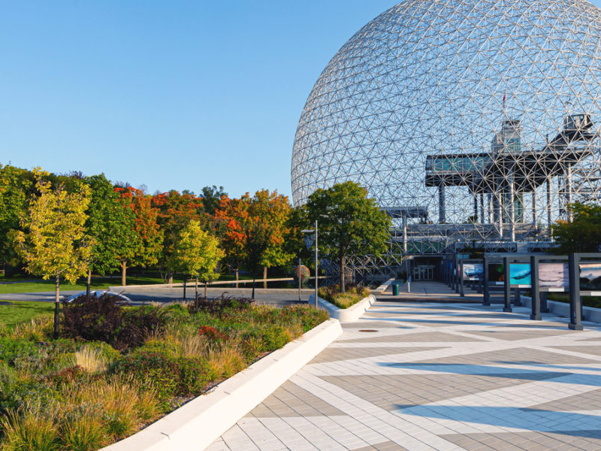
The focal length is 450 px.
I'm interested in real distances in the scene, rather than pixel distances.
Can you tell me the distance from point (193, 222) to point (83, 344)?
1485 centimetres

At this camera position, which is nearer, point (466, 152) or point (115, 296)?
point (115, 296)

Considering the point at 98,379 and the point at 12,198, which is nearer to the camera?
the point at 98,379

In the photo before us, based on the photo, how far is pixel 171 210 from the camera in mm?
55504

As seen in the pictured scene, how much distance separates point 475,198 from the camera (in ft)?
171

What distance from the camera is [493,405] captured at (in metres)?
7.87

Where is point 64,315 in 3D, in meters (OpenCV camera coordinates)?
(-7.00, 2.67, 13.51)

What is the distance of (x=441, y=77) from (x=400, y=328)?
4227 centimetres

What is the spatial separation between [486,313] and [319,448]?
66.5ft

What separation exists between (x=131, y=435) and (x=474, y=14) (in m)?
61.5

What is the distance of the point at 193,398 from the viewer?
7133 mm

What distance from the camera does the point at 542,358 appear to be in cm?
1221

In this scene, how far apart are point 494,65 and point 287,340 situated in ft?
160

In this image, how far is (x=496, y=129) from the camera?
49634 millimetres

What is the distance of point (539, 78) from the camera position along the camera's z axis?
49.5 metres

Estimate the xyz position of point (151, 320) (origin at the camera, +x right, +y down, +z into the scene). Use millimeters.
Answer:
(-4292, 2736, 13078)

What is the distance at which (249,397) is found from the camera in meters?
7.60

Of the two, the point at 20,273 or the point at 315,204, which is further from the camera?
the point at 20,273

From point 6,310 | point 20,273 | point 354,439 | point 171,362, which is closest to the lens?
point 354,439

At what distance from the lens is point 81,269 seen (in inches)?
604

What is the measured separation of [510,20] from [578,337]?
4865 cm

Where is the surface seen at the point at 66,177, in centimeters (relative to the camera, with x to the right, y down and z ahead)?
(-1920, -391, 3728)

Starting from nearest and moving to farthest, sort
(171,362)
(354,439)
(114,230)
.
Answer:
(354,439), (171,362), (114,230)
